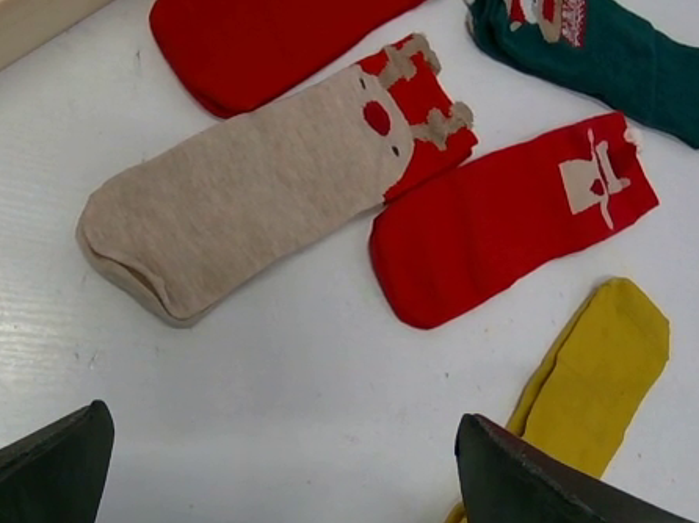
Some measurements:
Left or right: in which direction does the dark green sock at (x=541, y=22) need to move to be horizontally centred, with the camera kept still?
left

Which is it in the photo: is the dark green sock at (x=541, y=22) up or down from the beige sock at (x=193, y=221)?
up

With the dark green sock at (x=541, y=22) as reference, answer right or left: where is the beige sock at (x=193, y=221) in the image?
left

